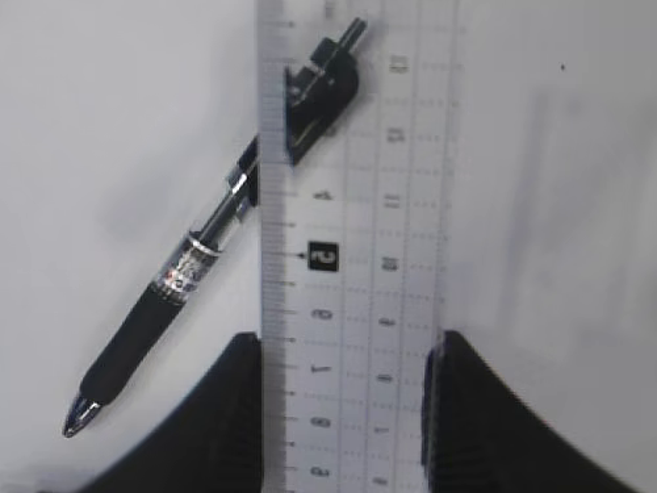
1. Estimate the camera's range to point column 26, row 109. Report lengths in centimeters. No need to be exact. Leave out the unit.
18
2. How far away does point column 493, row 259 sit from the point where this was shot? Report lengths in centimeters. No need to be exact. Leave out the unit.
19
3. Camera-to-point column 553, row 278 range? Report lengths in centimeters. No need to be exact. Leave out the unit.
19
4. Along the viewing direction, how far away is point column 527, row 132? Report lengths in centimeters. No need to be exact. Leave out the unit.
18
